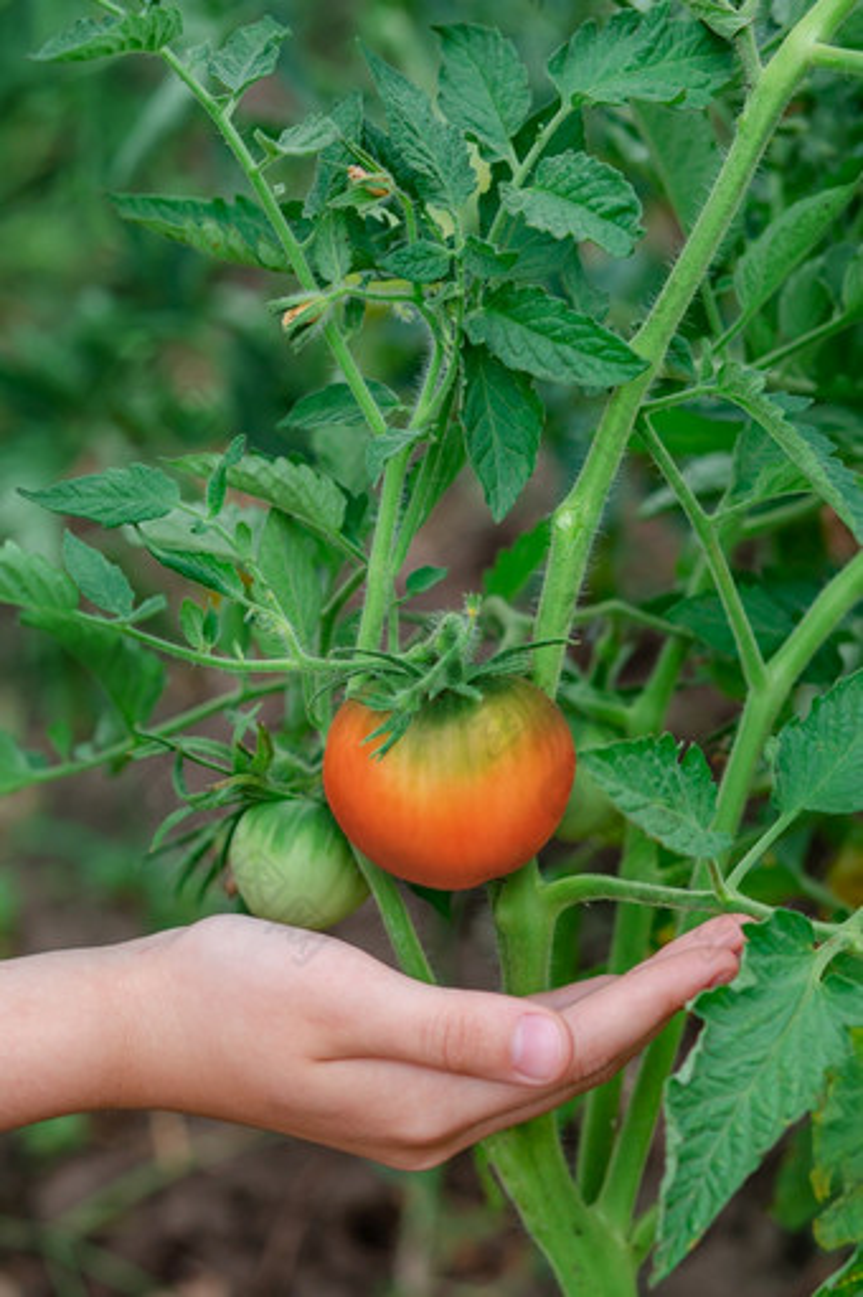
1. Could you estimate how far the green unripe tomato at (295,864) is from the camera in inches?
The camera is 26.9 inches from the green unripe tomato at (295,864).
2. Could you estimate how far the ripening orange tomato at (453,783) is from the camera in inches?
The camera is 25.3 inches from the ripening orange tomato at (453,783).
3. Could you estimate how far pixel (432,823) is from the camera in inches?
The camera is 25.3 inches from pixel (432,823).
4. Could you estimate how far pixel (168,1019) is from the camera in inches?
The camera is 28.8 inches from pixel (168,1019).
